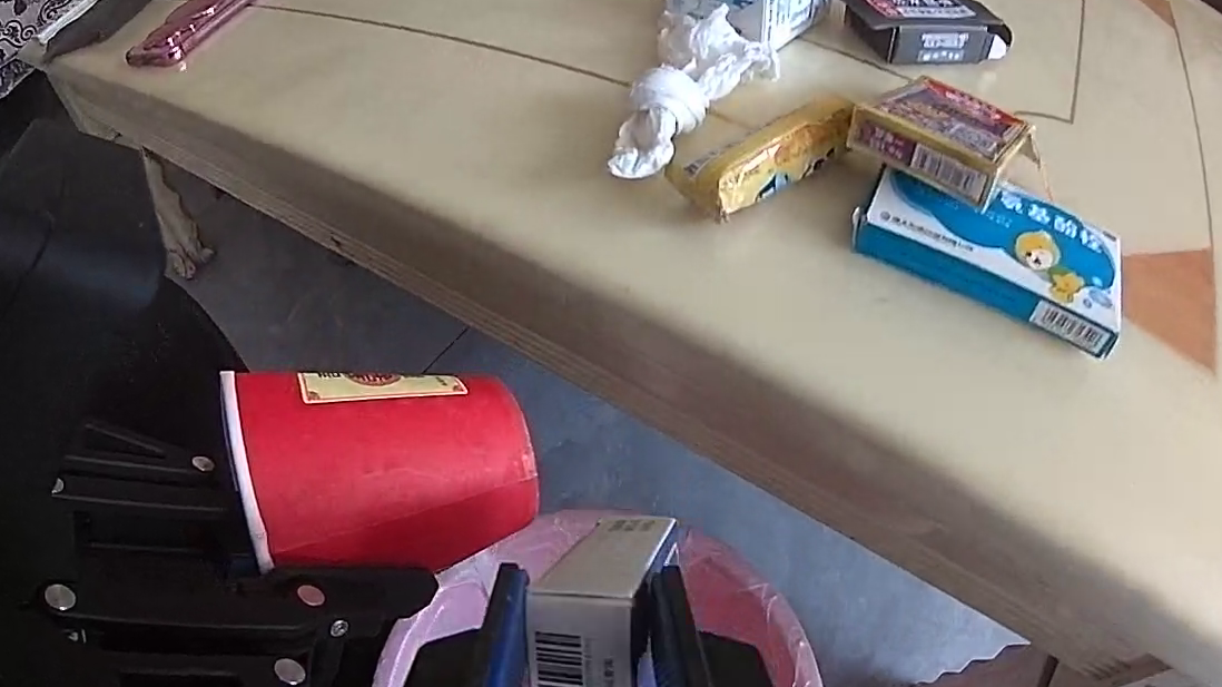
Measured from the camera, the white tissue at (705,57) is 11.6 inches away.
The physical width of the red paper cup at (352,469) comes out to 2.2 inches.
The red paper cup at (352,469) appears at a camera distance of 6.8 inches.
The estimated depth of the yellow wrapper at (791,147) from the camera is 9.8 inches.
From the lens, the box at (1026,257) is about 8.5 inches away.
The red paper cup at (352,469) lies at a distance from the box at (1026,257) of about 9.6 inches.
